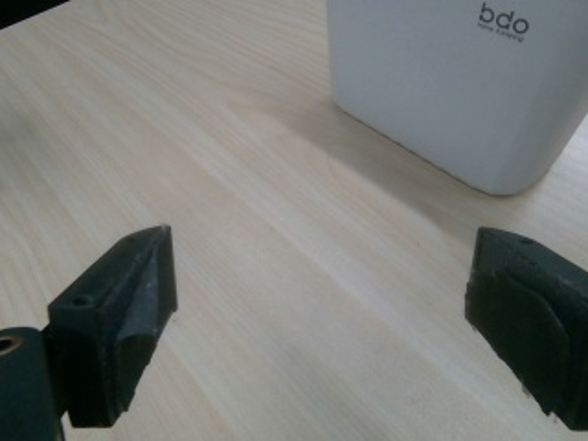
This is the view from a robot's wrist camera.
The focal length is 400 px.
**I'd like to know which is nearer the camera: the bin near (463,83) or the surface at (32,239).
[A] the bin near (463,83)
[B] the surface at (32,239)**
A

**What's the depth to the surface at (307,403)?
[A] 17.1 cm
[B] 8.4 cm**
A

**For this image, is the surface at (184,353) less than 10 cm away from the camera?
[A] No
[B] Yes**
A

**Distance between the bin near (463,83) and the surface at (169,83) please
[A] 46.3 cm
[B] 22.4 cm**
B

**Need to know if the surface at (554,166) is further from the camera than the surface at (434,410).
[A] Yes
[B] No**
A

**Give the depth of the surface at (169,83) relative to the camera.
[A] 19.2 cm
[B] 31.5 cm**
B

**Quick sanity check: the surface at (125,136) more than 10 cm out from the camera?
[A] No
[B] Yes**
B

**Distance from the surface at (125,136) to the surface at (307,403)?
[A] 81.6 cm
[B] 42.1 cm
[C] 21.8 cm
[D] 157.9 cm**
C

